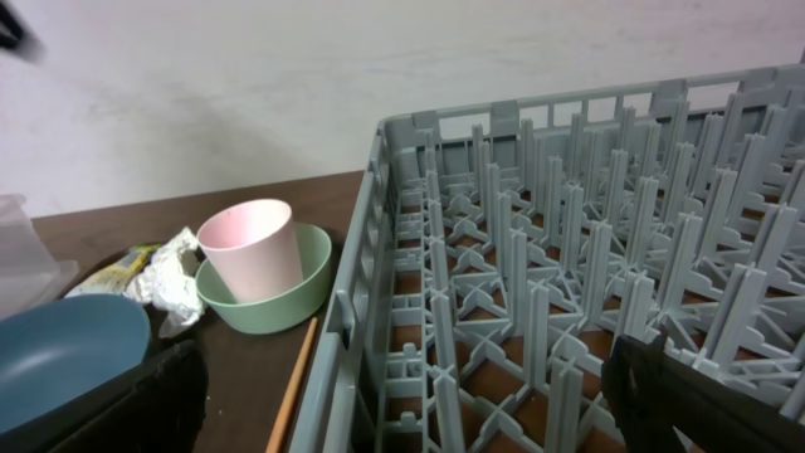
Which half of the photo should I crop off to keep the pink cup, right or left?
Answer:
right
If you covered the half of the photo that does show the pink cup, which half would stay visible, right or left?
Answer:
right
